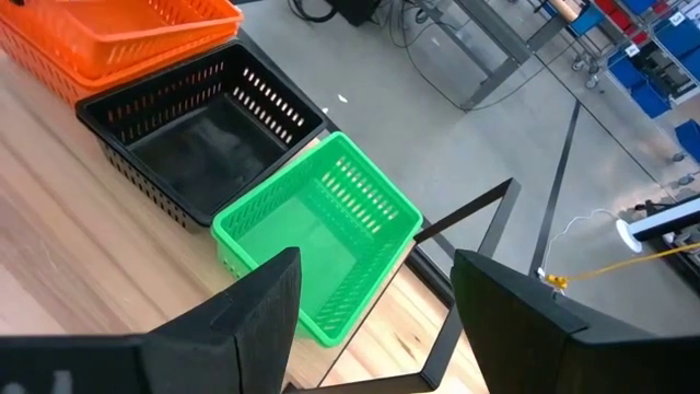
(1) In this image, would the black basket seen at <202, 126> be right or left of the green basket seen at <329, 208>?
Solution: left
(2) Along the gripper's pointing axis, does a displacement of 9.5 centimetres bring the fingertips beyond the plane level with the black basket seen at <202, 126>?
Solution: No.
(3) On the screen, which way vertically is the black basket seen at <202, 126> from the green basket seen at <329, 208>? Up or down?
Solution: up
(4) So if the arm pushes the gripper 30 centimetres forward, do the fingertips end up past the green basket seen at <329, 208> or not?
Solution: Yes.
